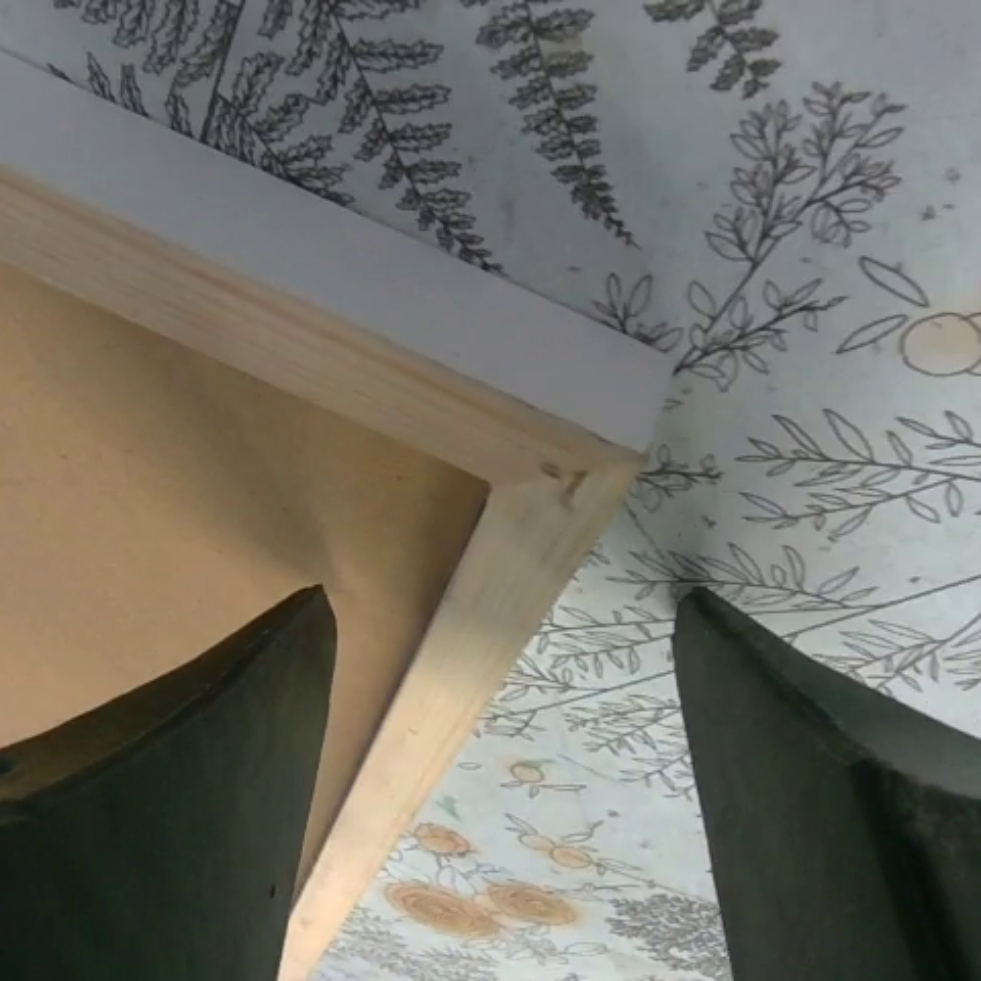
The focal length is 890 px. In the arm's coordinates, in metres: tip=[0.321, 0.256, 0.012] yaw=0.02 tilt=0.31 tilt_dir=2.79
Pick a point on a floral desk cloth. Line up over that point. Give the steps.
Floral desk cloth: pixel (973, 223)
Going straight down, the gripper lands at: (504, 609)
Error right in the picture ≈ 0.051 m
Error up in the picture ≈ 0.072 m
Picture right, in the arm's axes = (cos(yaw), sin(yaw)) = (cos(0.02), sin(0.02)) = (1.000, 0.020)
Picture up, in the arm's axes = (-sin(yaw), cos(yaw)) = (-0.020, 1.000)
Move = error right · picture right + error up · picture up = 0.051 · (1.000, 0.020) + 0.072 · (-0.020, 1.000) = (0.050, 0.073) m
Target = tip + move = (0.321, 0.256) + (0.050, 0.073) = (0.371, 0.329) m
Distance to move = √(0.050² + 0.073²) = 0.088 m
Already lined up (within 0.02 m)? 0.088 ≥ 0.02, so no
